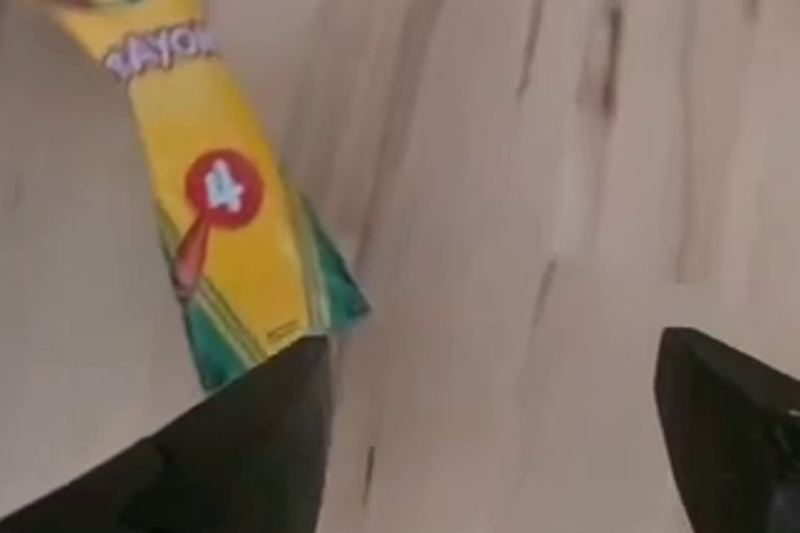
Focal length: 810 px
* **required lateral move for the yellow-and-green crayon packet:** left
* **fingertip advance needed to reach the yellow-and-green crayon packet:** 0.044 metres
